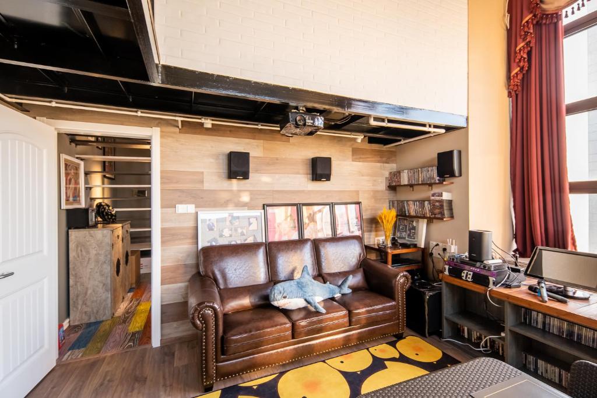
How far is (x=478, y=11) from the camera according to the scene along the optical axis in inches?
118

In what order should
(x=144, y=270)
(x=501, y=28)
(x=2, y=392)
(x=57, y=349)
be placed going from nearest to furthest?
1. (x=2, y=392)
2. (x=57, y=349)
3. (x=501, y=28)
4. (x=144, y=270)

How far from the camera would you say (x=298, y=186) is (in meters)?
3.32

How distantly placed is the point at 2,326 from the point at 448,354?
3544 mm

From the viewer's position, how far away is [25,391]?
1.95 metres

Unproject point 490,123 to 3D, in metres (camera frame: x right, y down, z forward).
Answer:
(2.19, -0.86, 2.98)

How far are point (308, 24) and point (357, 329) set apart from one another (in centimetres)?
288

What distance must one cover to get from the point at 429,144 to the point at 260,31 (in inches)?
96.3

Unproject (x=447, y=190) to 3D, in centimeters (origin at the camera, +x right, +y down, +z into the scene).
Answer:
(177, -10, 311)

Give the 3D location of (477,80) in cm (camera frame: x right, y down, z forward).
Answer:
(204, -135, 298)

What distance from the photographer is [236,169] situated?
288 centimetres

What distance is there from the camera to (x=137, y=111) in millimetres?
2426

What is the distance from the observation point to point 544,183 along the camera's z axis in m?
2.67

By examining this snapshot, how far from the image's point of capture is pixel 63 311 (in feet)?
9.80

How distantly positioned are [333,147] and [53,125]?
116 inches

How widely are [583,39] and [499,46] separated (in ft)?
2.24

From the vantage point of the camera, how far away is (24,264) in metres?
1.95

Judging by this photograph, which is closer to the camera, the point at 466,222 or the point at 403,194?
the point at 466,222

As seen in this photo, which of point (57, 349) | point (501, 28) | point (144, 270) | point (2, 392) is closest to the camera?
point (2, 392)

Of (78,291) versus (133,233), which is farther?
(133,233)

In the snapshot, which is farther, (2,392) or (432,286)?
(432,286)

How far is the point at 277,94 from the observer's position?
7.36 feet

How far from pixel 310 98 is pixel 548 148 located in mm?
2441
